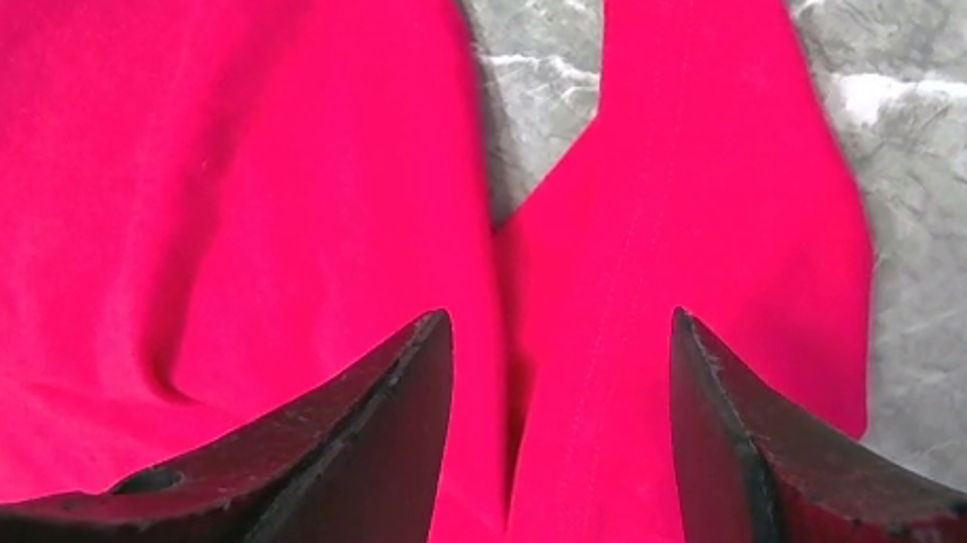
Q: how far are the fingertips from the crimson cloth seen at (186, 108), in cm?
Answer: 15.8
